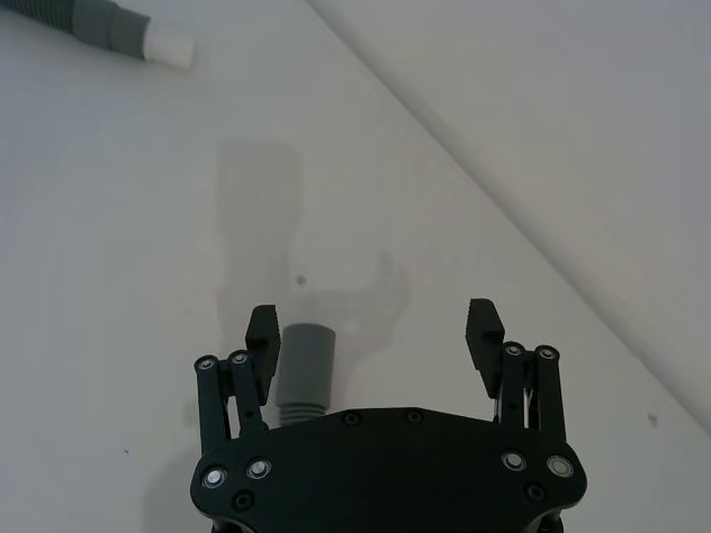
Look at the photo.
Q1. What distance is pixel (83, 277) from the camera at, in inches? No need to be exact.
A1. 9

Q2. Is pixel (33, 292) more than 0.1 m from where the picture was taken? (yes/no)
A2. Yes

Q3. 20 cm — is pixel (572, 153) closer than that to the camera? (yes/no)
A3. No

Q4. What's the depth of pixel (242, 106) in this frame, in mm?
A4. 288

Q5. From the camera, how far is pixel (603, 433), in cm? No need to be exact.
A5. 29

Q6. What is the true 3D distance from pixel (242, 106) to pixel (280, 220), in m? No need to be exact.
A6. 0.08

